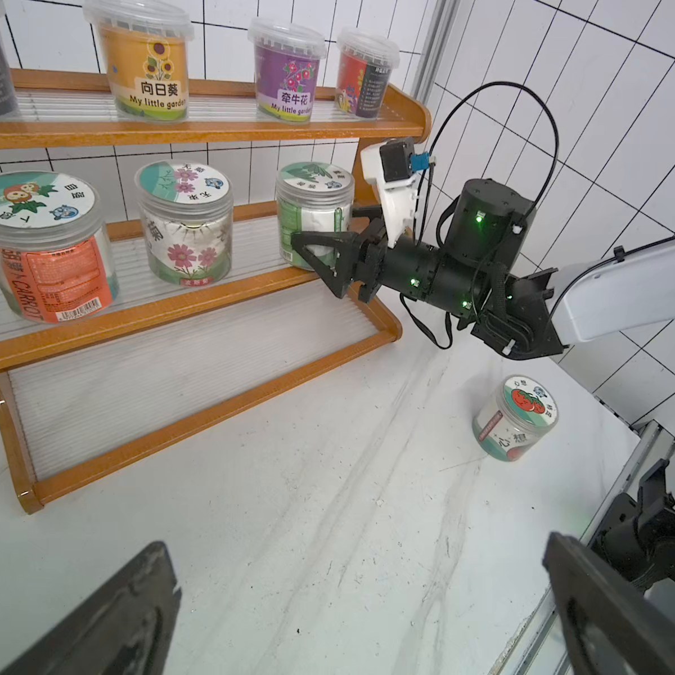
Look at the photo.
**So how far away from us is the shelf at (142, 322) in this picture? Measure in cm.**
~33.2 cm

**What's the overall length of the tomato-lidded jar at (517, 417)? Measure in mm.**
~116 mm

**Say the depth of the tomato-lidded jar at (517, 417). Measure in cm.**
~48.4 cm

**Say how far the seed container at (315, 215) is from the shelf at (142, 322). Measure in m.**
~0.183 m

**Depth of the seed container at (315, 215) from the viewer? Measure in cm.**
~37.0 cm

